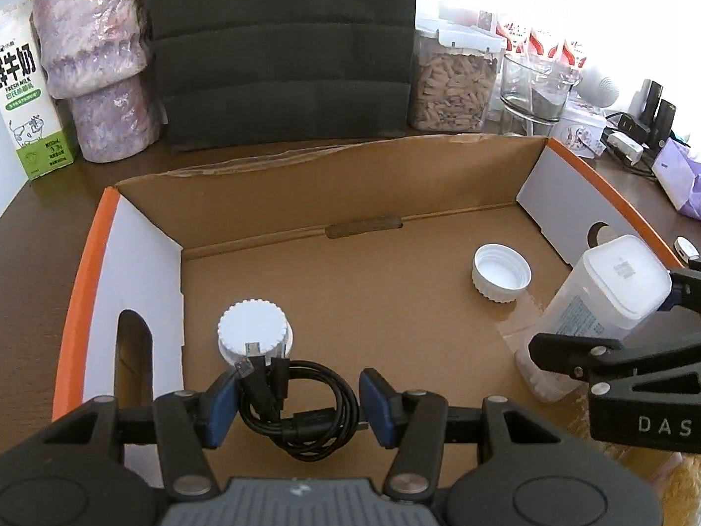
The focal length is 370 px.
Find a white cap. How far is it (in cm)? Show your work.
Position in the image: (253, 331)
Endpoints: (217, 333), (291, 329)
Apparent size = sqrt((291 - 217)^2 + (333 - 329)^2) = 74 px
Physical size ≈ 3.9 cm
Distance = focal length * physical size / apparent size = 370 * 3.9 / 74 = 19.5 cm
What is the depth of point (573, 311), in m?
0.137
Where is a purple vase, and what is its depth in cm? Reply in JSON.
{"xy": [99, 67], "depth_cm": 28.1}
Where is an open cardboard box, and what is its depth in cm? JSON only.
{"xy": [355, 186], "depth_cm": 24.0}
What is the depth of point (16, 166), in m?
0.362
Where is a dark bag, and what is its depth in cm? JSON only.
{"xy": [280, 48], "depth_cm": 30.4}
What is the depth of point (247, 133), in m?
0.365
